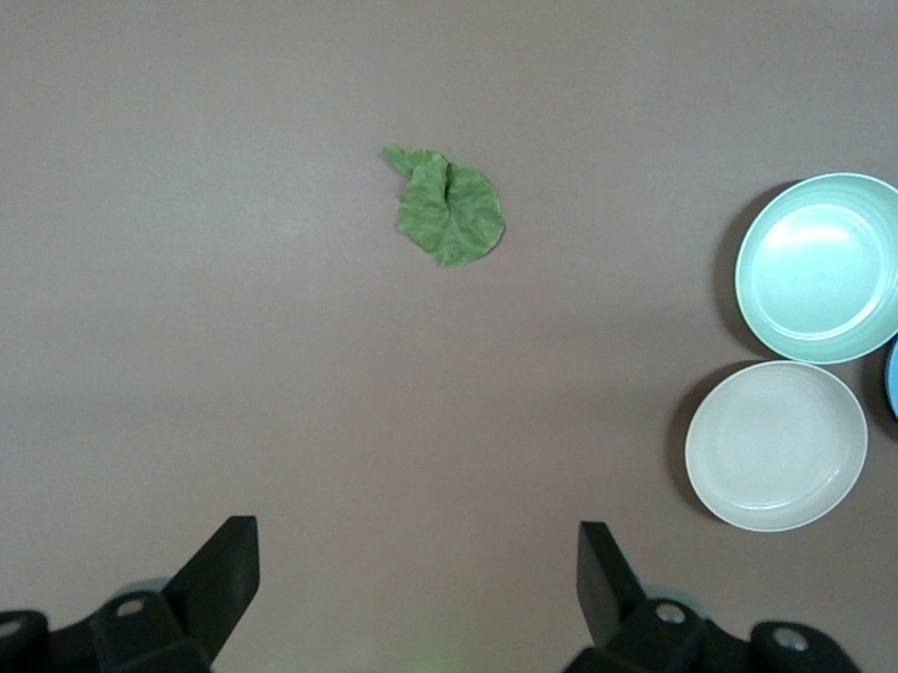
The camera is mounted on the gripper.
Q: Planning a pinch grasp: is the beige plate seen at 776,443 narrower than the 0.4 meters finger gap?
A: Yes.
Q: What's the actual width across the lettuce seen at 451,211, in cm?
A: 11
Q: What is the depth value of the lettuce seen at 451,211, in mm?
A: 581
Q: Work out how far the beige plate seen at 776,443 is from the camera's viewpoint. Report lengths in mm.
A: 613
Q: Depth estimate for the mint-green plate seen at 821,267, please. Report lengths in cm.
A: 58
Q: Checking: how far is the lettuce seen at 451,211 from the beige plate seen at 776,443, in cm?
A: 45
